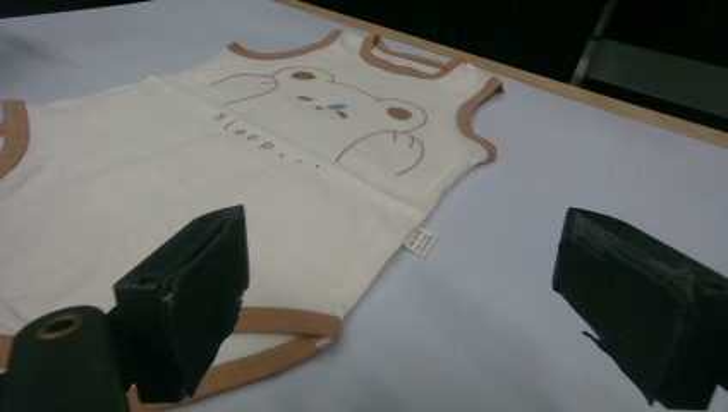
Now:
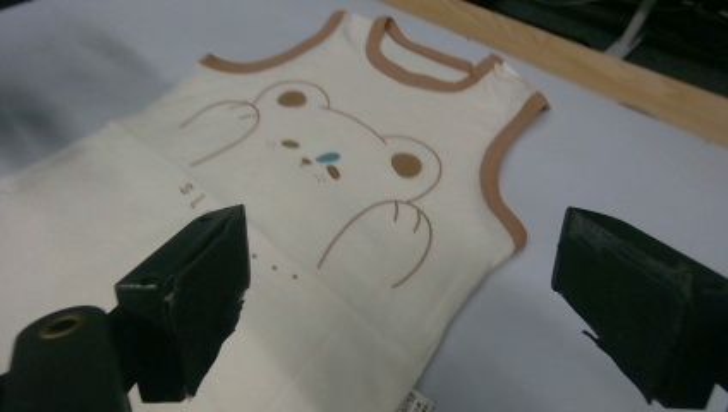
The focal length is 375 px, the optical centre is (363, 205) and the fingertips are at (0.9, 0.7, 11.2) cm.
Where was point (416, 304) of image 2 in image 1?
[416, 183]
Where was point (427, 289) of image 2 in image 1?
[424, 176]
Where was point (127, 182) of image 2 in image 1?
[169, 110]
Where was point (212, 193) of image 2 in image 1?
[242, 119]
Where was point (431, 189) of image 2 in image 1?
[420, 126]
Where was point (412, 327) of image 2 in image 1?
[415, 194]
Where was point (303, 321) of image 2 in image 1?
[326, 189]
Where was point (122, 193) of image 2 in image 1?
[165, 116]
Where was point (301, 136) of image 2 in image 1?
[313, 95]
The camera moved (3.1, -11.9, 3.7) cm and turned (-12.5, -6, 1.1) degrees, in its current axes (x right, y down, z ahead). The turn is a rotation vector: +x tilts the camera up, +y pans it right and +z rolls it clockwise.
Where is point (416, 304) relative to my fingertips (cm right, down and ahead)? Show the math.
Same point in image 1: (416, 183)
Lens distortion: small
Without the rotation = (416, 183) rotated by (12.5, 6, -1.1) degrees = (459, 96)
Shift in y = 96 - 304 = -208 px
Pixels from centre = 96 - 205 = -109 px
Depth = (focal length * move down - pixels from centre * move ahead) / shift = (375 * (-11.9) - (-109) * 3.7) / (-208) = (-4462.5 - (-403.3)) / (-208) = -4059.2 / (-208) = 19.5 cm
Right of the camera = (x - centre x) * depth / focal length = (416 - 363) * 19.5 / 375 = 2.8 cm
Down from the camera = (y - centre y) * depth / focal length = (304 - 205) * 19.5 / 375 = 5.1 cm
From the fingertips = (right, down, depth) - fingertips = (2.8, 5.1, 19.5) - (0.9, 0.7, 11.2) = (1.9, 4.4, 8.3) cm
Between the fingers? no
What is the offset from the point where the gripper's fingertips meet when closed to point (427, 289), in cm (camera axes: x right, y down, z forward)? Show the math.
Same point in image 1: (424, 176)
Lens distortion: small
Without the rotation = (424, 176) rotated by (12.5, 6, -1.1) degrees = (467, 87)
Shift in y = 87 - 289 = -202 px
Pixels from centre = 87 - 205 = -118 px
Depth = (focal length * move down - pixels from centre * move ahead) / shift = (375 * (-11.9) - (-118) * 3.7) / (-202) = (-4462.5 - (-436.6)) / (-202) = -4025.9 / (-202) = 19.9 cm
Right of the camera = (x - centre x) * depth / focal length = (427 - 363) * 19.9 / 375 = 3.4 cm
Down from the camera = (y - centre y) * depth / focal length = (289 - 205) * 19.9 / 375 = 4.5 cm
From the fingertips = (right, down, depth) - fingertips = (3.4, 4.5, 19.9) - (0.9, 0.7, 11.2) = (2.5, 3.8, 8.7) cm
Between the fingers? no
